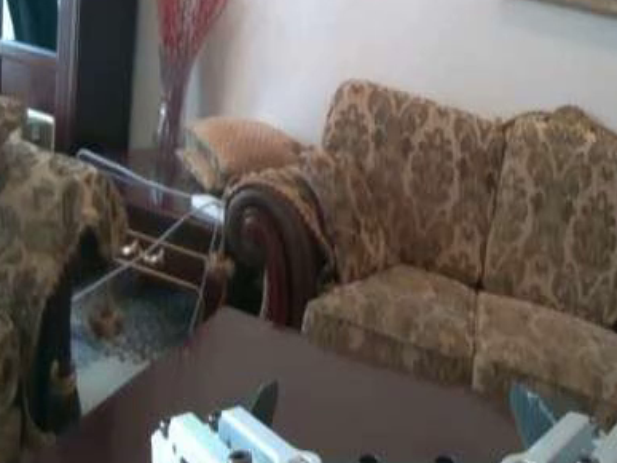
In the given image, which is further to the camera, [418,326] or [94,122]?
[94,122]

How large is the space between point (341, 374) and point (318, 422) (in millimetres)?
191

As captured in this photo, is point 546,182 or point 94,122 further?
point 94,122

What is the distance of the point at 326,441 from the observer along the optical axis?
865 millimetres

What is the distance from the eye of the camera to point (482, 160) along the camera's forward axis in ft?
6.623

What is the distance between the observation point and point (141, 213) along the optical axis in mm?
1924

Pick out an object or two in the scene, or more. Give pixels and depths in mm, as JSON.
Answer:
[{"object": "table", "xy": [330, 395], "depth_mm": 1007}]

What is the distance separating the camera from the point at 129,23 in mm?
2743

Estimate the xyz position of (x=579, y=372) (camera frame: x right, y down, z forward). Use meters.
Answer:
(0.781, 0.306, 1.410)

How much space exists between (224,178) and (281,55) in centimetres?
70.9

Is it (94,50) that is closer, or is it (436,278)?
(436,278)

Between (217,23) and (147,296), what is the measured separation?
105.3cm

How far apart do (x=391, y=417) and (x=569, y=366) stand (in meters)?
0.765

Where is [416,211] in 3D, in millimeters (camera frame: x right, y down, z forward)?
(444, -62, 2072)

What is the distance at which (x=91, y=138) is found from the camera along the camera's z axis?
263.4 cm

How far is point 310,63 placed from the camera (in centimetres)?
250.2

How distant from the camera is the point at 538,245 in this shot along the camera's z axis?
1.938 meters

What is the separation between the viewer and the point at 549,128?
6.518ft
